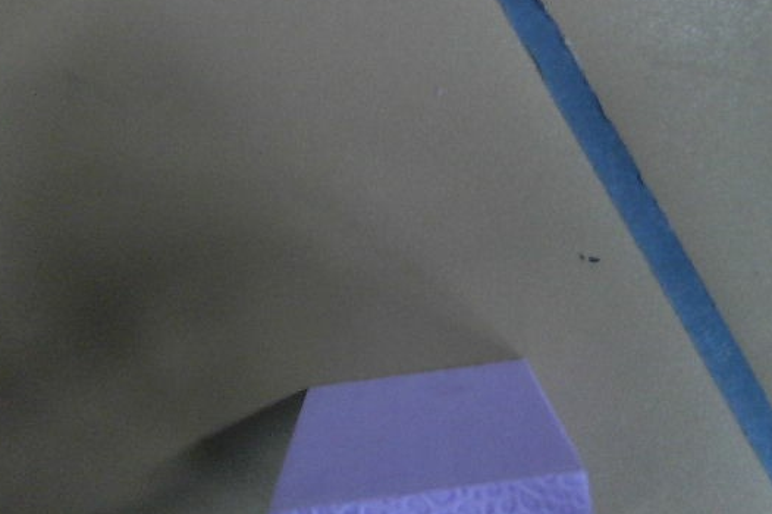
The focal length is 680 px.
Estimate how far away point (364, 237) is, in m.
0.181
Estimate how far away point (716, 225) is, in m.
0.178
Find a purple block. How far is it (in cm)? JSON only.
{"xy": [457, 458], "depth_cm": 13.6}
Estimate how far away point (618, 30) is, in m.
0.173
